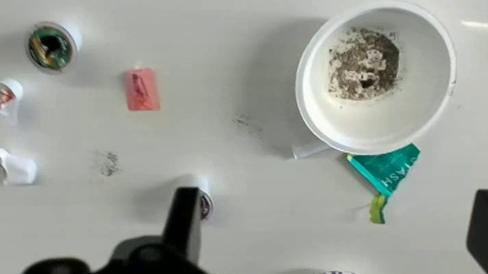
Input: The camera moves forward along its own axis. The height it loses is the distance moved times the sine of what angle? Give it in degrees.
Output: 67 deg
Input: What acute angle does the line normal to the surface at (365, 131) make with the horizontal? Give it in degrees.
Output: 20 deg
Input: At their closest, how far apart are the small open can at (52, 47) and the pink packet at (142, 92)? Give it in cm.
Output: 5.0 cm
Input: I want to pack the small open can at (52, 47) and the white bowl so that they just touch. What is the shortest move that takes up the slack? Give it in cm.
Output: 20.7 cm
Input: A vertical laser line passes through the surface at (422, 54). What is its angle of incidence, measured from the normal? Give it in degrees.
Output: 65 deg
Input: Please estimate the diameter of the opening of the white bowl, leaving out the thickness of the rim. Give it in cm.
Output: 14.0 cm
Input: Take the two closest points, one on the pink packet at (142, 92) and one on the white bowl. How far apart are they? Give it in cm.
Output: 14.6 cm
